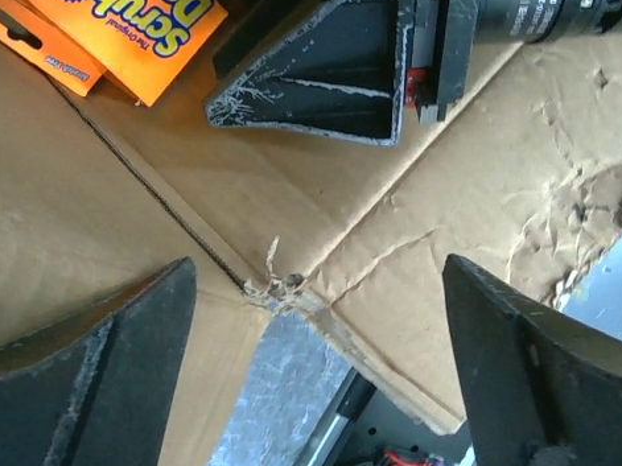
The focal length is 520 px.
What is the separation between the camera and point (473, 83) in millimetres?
232

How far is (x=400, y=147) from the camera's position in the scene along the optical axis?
8.90 inches

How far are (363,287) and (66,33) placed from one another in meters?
0.16

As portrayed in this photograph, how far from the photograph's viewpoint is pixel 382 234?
22.1 cm

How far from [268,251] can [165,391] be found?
0.312ft

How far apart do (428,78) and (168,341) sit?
12.9cm

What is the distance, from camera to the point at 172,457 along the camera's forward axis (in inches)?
5.93

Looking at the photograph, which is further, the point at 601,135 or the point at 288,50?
the point at 601,135

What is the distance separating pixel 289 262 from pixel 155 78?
107 millimetres

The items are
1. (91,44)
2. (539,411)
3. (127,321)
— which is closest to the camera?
(539,411)

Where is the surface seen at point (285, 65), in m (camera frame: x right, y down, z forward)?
(-0.009, -0.063, 0.191)

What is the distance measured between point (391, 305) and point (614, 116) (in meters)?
0.13

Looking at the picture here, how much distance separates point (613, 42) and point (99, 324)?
0.800 ft

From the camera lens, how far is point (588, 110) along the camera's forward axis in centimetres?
22.4

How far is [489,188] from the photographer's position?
221mm

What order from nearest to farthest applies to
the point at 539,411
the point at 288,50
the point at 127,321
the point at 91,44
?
the point at 539,411 < the point at 127,321 < the point at 288,50 < the point at 91,44

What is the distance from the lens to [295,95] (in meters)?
0.20

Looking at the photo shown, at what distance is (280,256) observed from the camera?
0.22 metres

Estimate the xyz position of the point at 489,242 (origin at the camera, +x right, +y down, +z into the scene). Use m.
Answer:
(0.075, 0.004, 0.218)

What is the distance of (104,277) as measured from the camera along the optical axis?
0.395ft

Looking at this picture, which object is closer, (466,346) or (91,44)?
(466,346)

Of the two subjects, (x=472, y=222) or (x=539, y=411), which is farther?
(x=472, y=222)

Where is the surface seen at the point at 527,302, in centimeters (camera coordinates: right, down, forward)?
(4.5, 1.4, 10.6)
